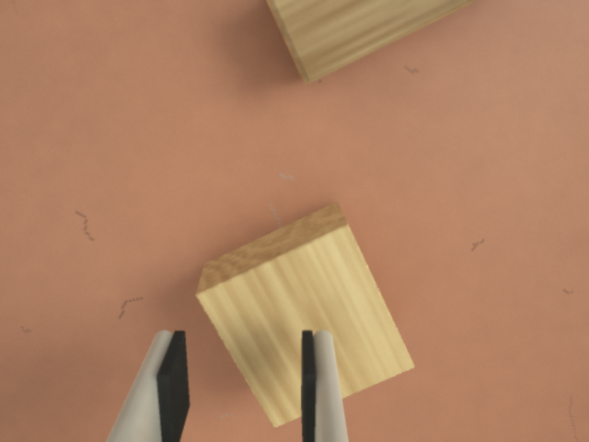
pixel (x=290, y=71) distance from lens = 136 mm
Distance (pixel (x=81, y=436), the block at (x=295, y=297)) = 88 mm
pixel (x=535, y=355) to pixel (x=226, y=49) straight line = 127 mm
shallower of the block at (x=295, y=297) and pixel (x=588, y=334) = the block at (x=295, y=297)
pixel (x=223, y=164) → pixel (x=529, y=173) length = 83 mm
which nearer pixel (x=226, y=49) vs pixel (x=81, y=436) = pixel (x=226, y=49)
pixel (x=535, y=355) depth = 164 mm
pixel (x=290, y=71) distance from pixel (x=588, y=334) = 118 mm
